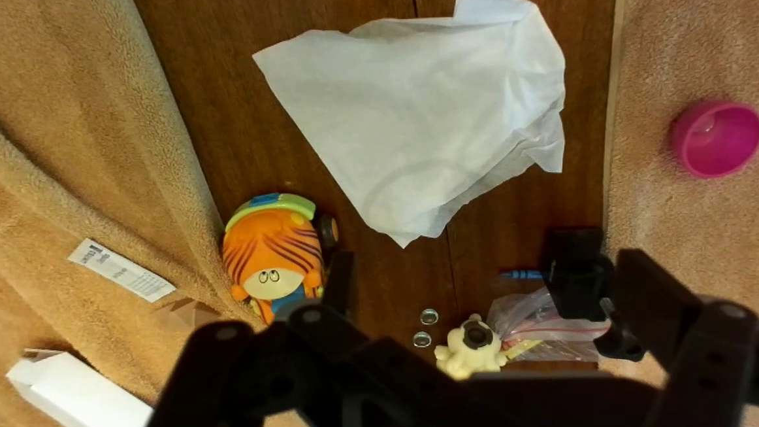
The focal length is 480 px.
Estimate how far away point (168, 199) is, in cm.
39.9
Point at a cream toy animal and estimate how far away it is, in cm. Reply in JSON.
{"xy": [471, 354], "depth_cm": 44.5}
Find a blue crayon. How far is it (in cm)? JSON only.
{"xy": [521, 274], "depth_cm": 45.6}
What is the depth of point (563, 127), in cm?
39.0
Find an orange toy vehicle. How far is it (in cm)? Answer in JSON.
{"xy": [274, 244], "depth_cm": 36.3}
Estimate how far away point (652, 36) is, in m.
0.351
